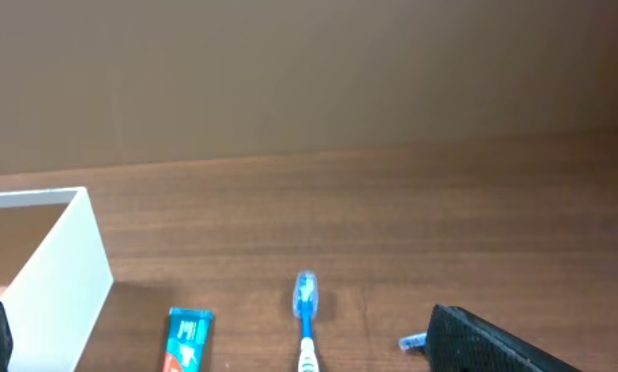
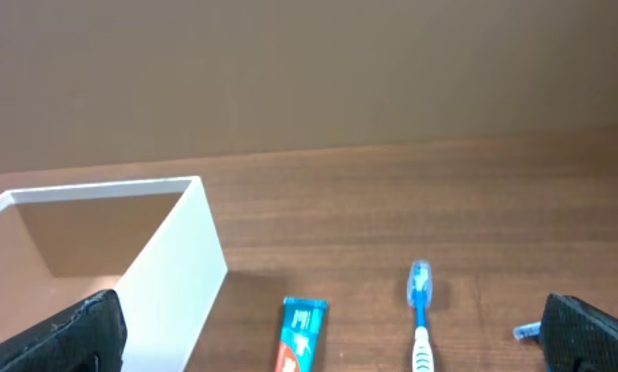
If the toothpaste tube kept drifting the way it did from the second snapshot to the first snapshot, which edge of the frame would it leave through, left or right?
left
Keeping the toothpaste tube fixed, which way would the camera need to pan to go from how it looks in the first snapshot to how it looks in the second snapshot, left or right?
left
